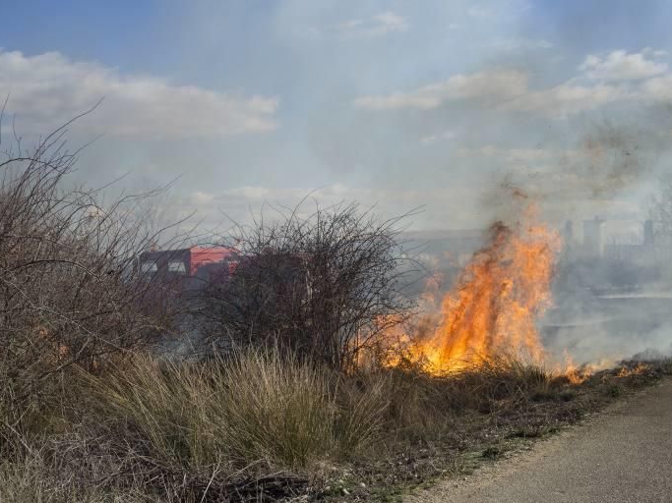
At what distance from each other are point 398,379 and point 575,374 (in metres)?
2.52

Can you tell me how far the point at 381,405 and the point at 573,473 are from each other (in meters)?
2.56

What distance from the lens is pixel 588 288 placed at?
18230 mm

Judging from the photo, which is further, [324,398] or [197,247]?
[197,247]

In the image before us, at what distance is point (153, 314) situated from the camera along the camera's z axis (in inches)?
383

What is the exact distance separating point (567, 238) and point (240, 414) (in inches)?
438

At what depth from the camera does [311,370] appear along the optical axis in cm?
871

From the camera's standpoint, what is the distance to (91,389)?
7192 millimetres

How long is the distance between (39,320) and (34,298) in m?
0.24

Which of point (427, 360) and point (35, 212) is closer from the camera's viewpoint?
point (35, 212)

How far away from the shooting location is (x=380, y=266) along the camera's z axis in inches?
396

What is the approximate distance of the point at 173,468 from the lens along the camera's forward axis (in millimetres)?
5524

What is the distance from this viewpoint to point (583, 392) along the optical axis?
8894 millimetres

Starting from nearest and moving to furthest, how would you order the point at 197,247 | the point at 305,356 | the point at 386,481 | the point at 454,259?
the point at 386,481 → the point at 305,356 → the point at 197,247 → the point at 454,259

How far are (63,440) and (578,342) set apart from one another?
10274 mm

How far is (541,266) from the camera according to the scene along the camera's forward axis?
40.4ft

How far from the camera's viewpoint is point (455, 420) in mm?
8018

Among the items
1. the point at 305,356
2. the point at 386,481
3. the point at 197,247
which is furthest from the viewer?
the point at 197,247

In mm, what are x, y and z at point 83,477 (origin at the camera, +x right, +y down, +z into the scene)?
(-1767, 1585, 5159)

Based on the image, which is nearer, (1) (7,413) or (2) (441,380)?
(1) (7,413)

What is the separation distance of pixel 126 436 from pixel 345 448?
6.19 feet

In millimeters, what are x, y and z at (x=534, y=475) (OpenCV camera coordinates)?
(1489, 1678, 5588)

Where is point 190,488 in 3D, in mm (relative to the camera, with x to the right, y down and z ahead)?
(-1049, 1712, 5331)
